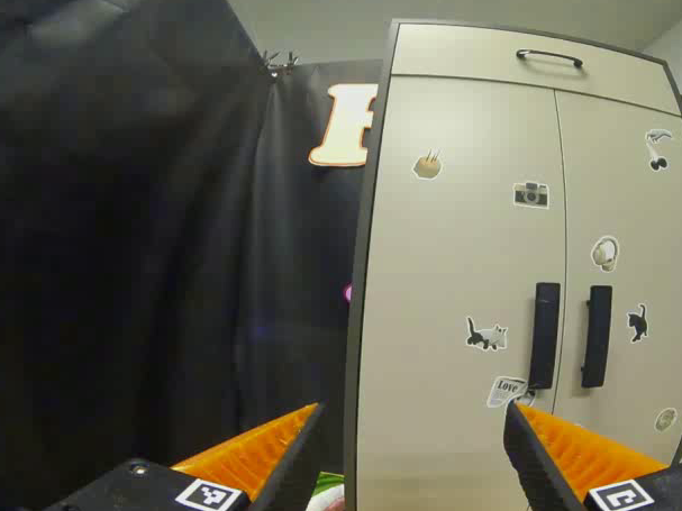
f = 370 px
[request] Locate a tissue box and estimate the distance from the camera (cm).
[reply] not in the image
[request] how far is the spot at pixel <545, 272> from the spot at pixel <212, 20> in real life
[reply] 95.6 cm
